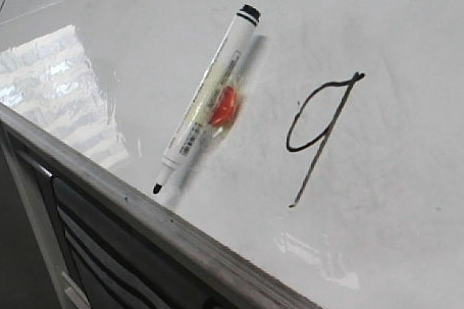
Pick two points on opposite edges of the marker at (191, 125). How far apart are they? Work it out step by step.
True size ≈ 13.7 cm
Opposite edges: (157, 193), (253, 8)
Size in the image = sqrt((253 - 157)^2 + (193 - 8)^2) = 208 px
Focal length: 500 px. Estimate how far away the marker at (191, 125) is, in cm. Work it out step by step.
Distance from the camera = focal length * true size / size in the image = 500 * 13.7 / 208 = 32.9 cm
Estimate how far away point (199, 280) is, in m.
0.335
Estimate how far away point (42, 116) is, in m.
0.564
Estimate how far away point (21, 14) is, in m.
0.692
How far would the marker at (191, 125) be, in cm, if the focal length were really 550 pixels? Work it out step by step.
Distance from the camera = focal length * true size / size in the image = 550 * 13.7 / 208 = 36.2 cm
